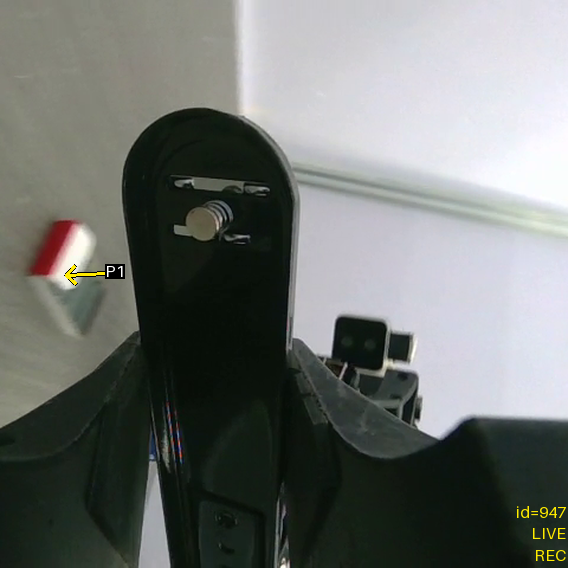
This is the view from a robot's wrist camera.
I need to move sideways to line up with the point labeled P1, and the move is 8cm to the left.
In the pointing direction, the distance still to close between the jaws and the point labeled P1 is 9cm.
